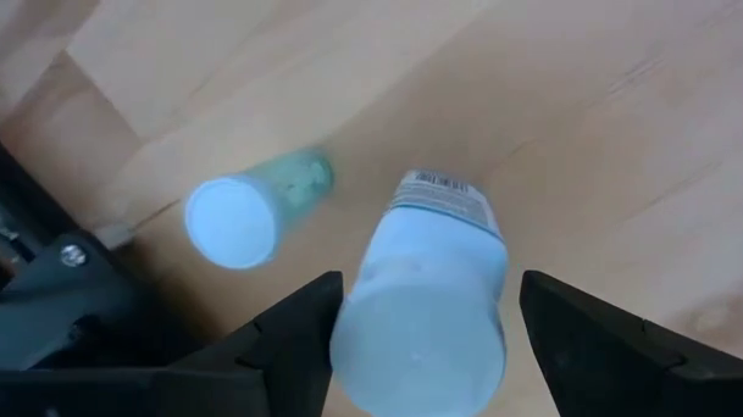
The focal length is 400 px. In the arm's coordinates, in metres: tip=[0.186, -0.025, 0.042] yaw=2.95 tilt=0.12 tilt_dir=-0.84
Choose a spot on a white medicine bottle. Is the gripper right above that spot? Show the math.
White medicine bottle: at (420, 329)
Where the gripper would land: (430, 292)
Error right in the picture ≈ -0.002 m
Error up in the picture ≈ 0.004 m
Picture right, in the arm's axes = (cos(yaw), sin(yaw)) = (cos(2.95), sin(2.95)) = (-0.982, 0.190)
Picture up, in the arm's axes = (-sin(yaw), cos(yaw)) = (-0.190, -0.982)
Move = error right × picture right + error up × picture up = -0.002 × (-0.982, 0.190) + 0.004 × (-0.190, -0.982) = (0.001, -0.004) m
New position = tip + move = (0.186, -0.025) + (0.001, -0.004) = (0.187, -0.029) m
Length of the move = √(0.001² + (-0.004)²) = 0.004 m
Lined up (within 0.02 m)? 0.004 < 0.02, so yes
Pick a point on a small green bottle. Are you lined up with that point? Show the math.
Small green bottle: at (250, 213)
Where the gripper would land: (430, 292)
Error right in the picture ≈ -0.048 m
Error up in the picture ≈ 0.022 m
Picture right, in the arm's axes = (cos(yaw), sin(yaw)) = (cos(2.95), sin(2.95)) = (-0.982, 0.190)
Picture up, in the arm's axes = (-sin(yaw), cos(yaw)) = (-0.190, -0.982)
Move = error right × picture right + error up × picture up = -0.048 × (-0.982, 0.190) + 0.022 × (-0.190, -0.982) = (0.043, -0.031) m
New position = tip + move = (0.186, -0.025) + (0.043, -0.031) = (0.229, -0.056) m
Length of the move = √(0.043² + (-0.031)²) = 0.053 m
Lined up (within 0.02 m)? 0.053 ≥ 0.02, so no
